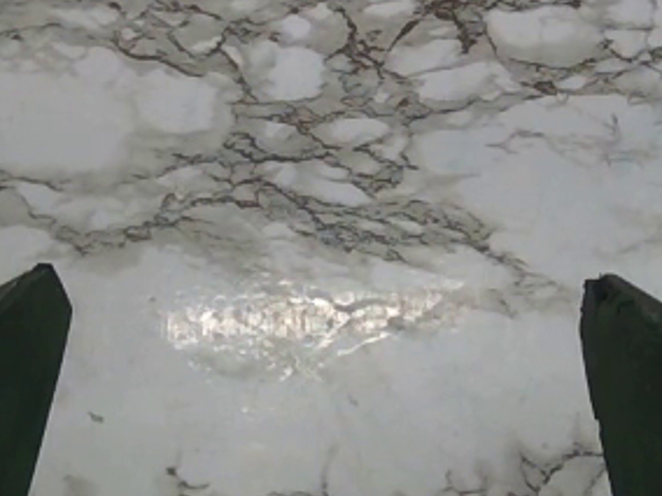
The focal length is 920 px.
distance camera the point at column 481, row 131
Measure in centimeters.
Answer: 31.7 cm
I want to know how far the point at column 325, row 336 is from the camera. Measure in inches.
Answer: 12.4 in
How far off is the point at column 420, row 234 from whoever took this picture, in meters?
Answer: 0.315 m
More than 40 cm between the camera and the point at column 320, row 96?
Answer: no
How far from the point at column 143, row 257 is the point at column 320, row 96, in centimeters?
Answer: 8.6 cm
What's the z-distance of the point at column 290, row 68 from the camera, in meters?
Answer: 0.331 m
